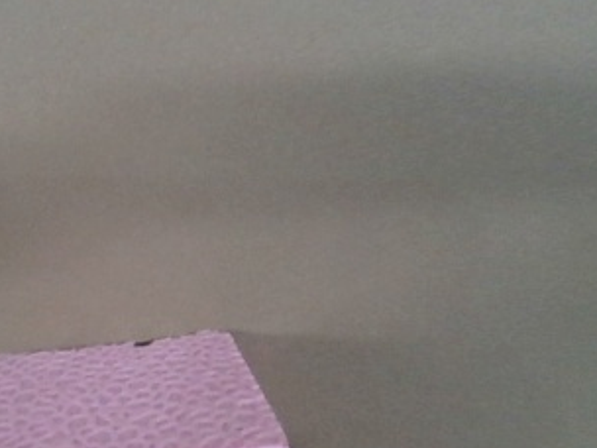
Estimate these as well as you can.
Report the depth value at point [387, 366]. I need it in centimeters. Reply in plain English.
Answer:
Along the camera's viewing axis, point [387, 366] is 18.8 centimeters out.
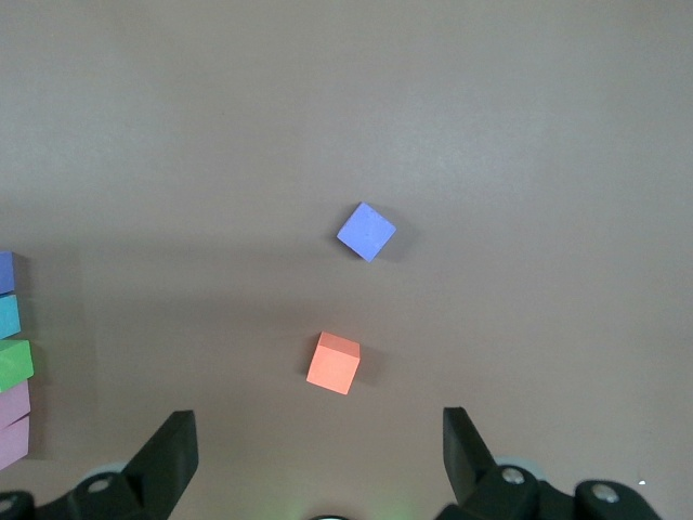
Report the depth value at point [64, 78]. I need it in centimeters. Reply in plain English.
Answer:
Along the camera's viewing axis, point [64, 78] is 60.2 centimeters out.
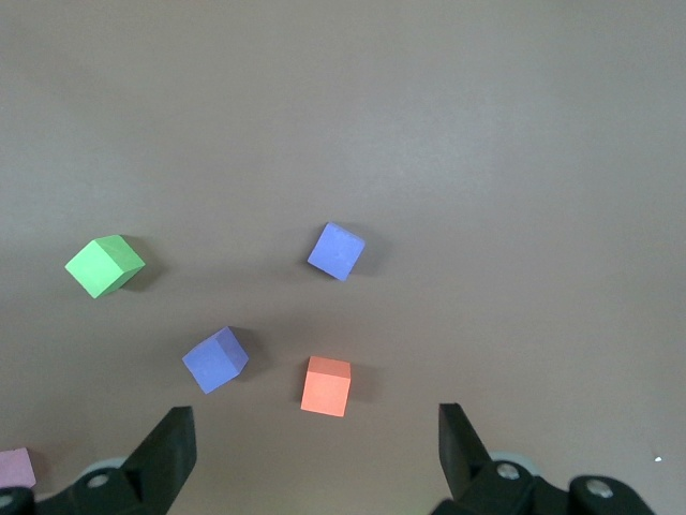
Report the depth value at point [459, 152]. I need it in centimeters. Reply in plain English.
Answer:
Along the camera's viewing axis, point [459, 152] is 59.1 centimeters out.
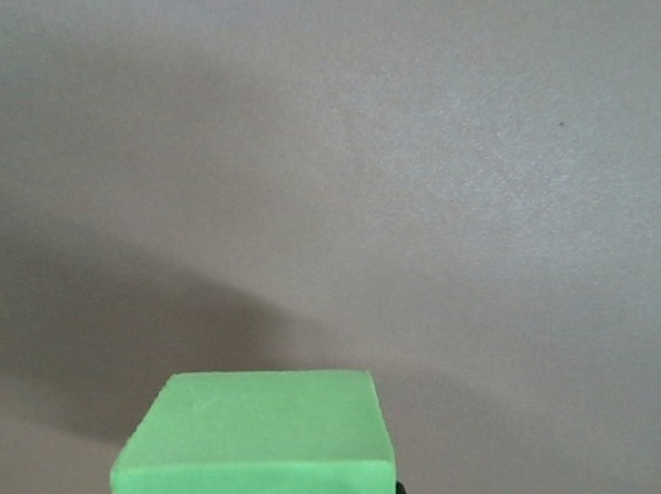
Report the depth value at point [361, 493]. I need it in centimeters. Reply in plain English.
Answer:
Along the camera's viewing axis, point [361, 493] is 11.8 centimeters out.
